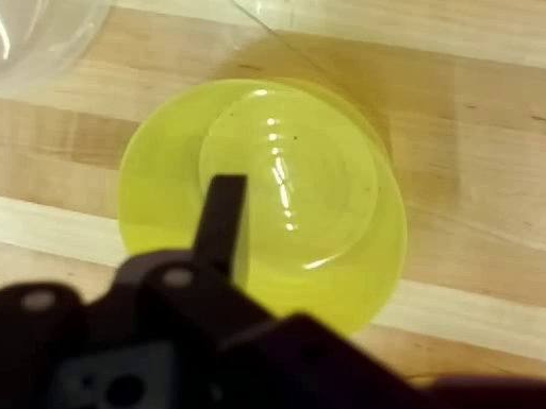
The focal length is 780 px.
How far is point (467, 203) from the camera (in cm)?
33.2
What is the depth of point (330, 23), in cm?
32.1
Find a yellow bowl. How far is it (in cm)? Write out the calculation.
Pixel: (298, 160)
Edge pixels: (133, 133), (406, 243)
Size in pixels = sqrt((406 - 133)^2 + (243 - 133)^2) = 294 px
Physical size: about 12.1 cm
Depth = focal length * physical size / size in pixels = 780 * 12.1 / 294 = 32.1 cm
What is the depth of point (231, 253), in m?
0.127
